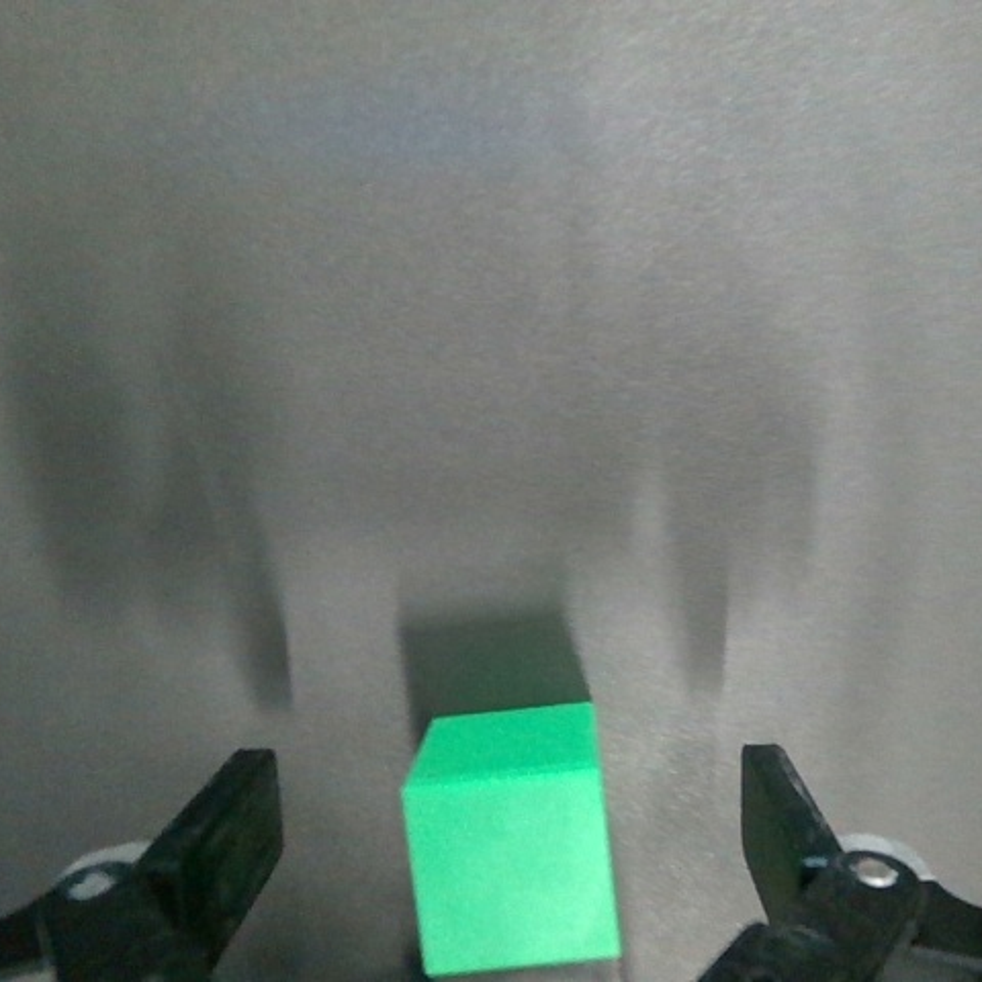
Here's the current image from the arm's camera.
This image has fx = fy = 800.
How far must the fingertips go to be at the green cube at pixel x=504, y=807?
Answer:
Close to 2.6cm.
